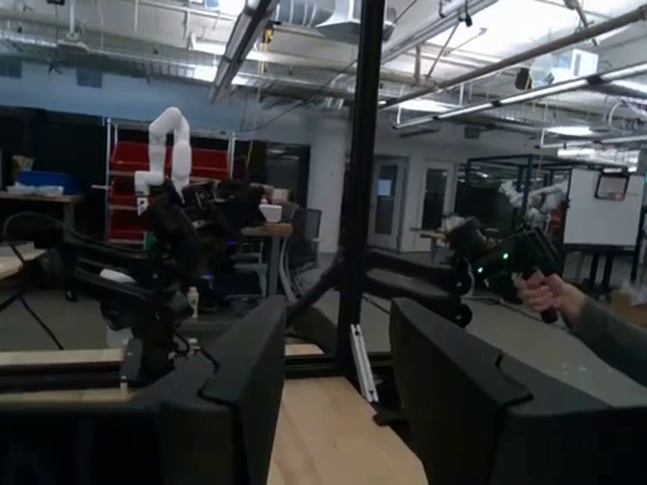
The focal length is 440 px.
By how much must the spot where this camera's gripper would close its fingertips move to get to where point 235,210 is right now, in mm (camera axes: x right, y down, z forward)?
(-147, -71, 583)

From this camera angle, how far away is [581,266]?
199.09 inches

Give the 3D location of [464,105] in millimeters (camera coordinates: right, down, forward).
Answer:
(1784, -1738, 5614)

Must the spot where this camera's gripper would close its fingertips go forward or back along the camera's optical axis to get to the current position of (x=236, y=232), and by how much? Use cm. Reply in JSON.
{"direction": "forward", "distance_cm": 58.8}

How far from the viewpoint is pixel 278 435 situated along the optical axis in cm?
66.0

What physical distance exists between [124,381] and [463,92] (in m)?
5.531

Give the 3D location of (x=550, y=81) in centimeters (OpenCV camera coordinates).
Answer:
(247.7, -176.0, 484.6)

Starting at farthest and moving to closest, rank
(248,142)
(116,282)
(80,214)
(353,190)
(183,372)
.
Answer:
(248,142)
(80,214)
(353,190)
(116,282)
(183,372)

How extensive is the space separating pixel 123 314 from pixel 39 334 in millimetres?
3119

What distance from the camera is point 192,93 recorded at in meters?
5.190

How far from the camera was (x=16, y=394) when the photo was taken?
70.3 cm

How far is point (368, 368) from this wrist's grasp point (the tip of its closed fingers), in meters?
0.778

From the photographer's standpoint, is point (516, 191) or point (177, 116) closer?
point (177, 116)

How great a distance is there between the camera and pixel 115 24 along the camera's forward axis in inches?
168.78

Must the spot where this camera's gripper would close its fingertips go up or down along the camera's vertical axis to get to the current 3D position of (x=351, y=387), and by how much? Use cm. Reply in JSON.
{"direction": "down", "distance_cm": 26.4}

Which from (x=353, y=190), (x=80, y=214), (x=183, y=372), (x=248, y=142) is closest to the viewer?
(x=183, y=372)

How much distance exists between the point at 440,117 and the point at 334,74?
1.511 m

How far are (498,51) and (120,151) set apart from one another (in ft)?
13.544

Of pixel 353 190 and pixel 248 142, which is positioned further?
pixel 248 142

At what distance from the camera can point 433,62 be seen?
4.837 m

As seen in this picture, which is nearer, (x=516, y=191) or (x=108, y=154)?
(x=108, y=154)

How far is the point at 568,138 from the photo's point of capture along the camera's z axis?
5.546 meters

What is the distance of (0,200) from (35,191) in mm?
344

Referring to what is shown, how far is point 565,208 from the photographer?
483.0 cm

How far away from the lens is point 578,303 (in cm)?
78.1

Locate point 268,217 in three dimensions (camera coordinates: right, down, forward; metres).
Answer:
(-0.351, -0.159, 2.783)

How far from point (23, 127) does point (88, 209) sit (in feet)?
3.442
